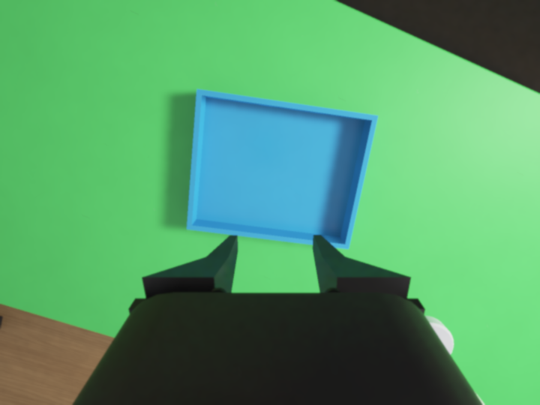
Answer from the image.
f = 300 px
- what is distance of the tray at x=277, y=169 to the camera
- Its depth is about 40 centimetres.
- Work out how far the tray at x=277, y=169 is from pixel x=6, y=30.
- About 36 centimetres.
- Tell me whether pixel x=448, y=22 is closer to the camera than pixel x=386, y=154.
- No.
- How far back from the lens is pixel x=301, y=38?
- About 37 centimetres.
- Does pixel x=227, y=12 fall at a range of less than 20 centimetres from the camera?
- No.
